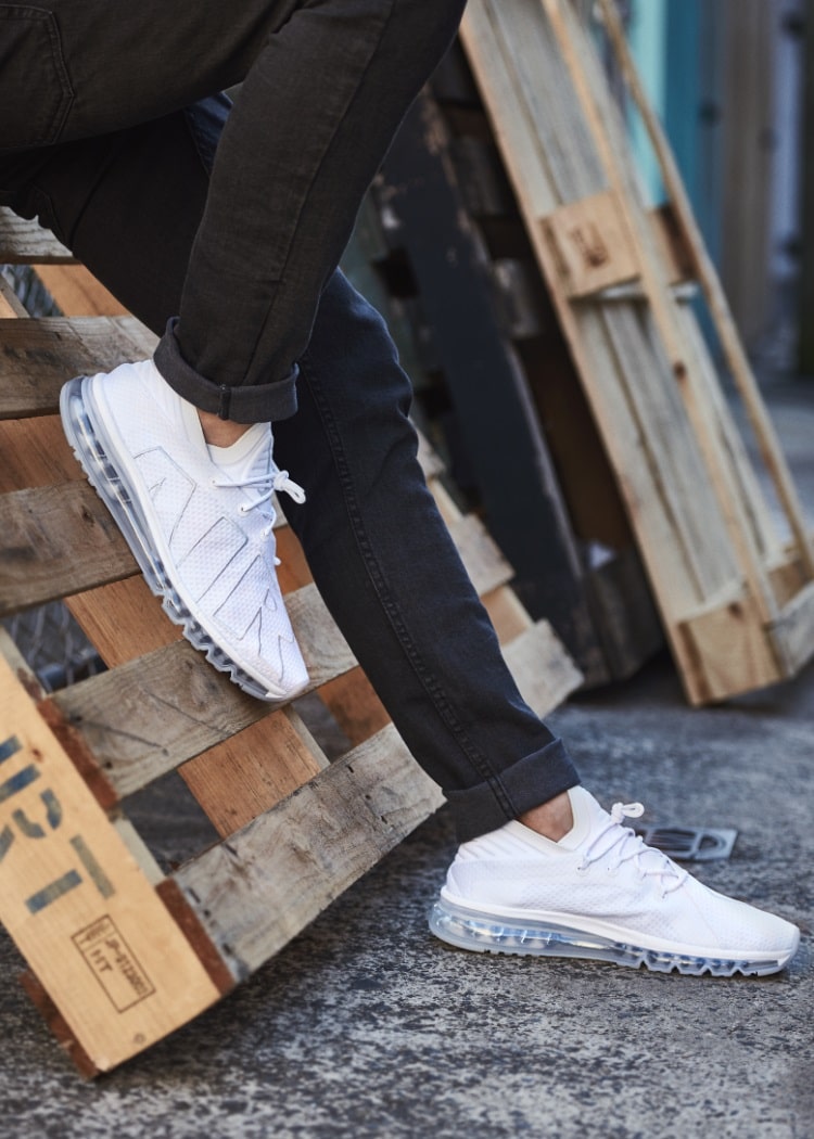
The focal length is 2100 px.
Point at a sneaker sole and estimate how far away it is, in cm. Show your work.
Location: (584, 943)
Endpoints: (430, 923), (778, 971)
Apparent size = sqrt((778 - 430)^2 + (971 - 923)^2) = 351 px
Real size: about 30.4 cm
Distance from the camera = focal length * real size / apparent size = 2100 * 30.4 / 351 = 181.9 cm
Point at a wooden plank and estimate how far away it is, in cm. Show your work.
Location: (194, 708)
Endpoints: (83, 738), (354, 663)
Apparent size = sqrt((354 - 83)^2 + (738 - 663)^2) = 281 px
Real size: about 22.7 cm
Distance from the camera = focal length * real size / apparent size = 2100 * 22.7 / 281 = 169.6 cm
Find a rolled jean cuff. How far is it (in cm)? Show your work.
Location: (225, 393)
Endpoints: (153, 358), (293, 413)
Apparent size = sqrt((293 - 153)^2 + (413 - 358)^2) = 150 px
Real size: about 12.0 cm
Distance from the camera = focal length * real size / apparent size = 2100 * 12.0 / 150 = 168.0 cm
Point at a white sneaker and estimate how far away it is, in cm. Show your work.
Location: (601, 900)
Endpoints: (450, 872), (796, 937)
Apparent size = sqrt((796 - 450)^2 + (937 - 872)^2) = 352 px
Real size: about 29.9 cm
Distance from the camera = focal length * real size / apparent size = 2100 * 29.9 / 352 = 178.4 cm
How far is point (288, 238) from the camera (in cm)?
160.0
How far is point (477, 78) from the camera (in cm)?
261.5
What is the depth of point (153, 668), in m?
1.699
